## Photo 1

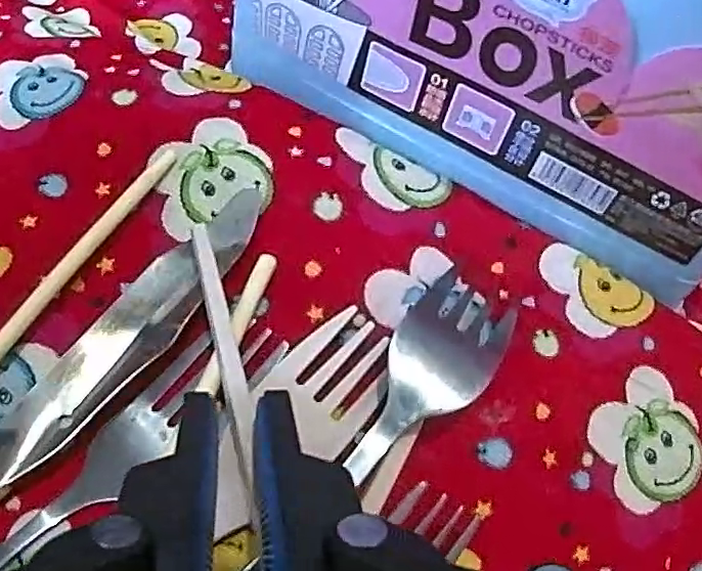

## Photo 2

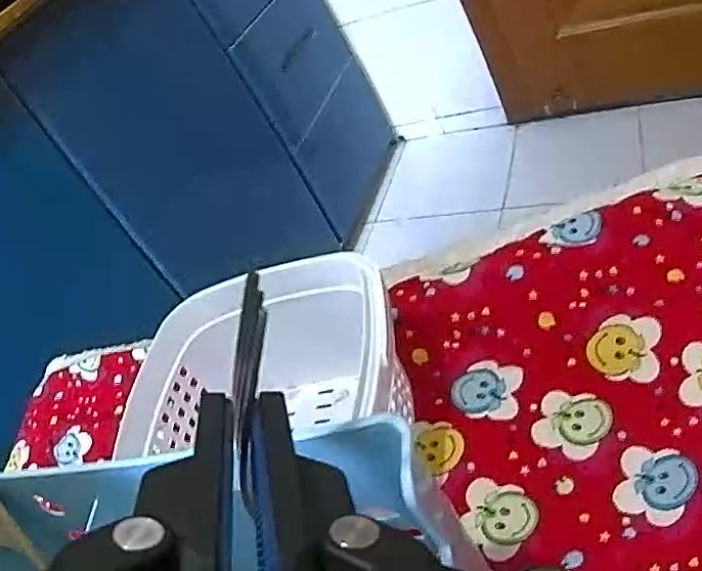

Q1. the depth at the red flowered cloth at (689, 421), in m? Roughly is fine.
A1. The red flowered cloth at (689, 421) is at a depth of 0.25 m.

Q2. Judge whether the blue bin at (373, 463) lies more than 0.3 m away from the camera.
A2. No

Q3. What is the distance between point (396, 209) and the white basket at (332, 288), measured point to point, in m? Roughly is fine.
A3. distance from point (396, 209) to the white basket at (332, 288) is roughly 1.11 m

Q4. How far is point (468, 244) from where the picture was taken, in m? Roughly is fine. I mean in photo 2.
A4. Measured from the camera, point (468, 244) is 0.38 m away.

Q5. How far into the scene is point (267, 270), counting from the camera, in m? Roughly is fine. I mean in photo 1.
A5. Point (267, 270) lies at roughly 0.16 m from the camera.

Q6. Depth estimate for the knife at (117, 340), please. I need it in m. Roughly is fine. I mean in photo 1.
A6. The knife at (117, 340) is at a depth of 0.15 m.

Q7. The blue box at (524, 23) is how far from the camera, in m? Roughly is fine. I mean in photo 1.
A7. Looking through the camera, the blue box at (524, 23) is about 0.15 m away.

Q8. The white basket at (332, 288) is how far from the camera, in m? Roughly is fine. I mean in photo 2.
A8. Measured from the camera, the white basket at (332, 288) is 0.31 m away.

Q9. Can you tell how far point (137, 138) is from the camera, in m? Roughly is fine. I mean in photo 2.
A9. Point (137, 138) is at a depth of 0.84 m.

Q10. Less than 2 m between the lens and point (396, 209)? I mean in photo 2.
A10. Yes

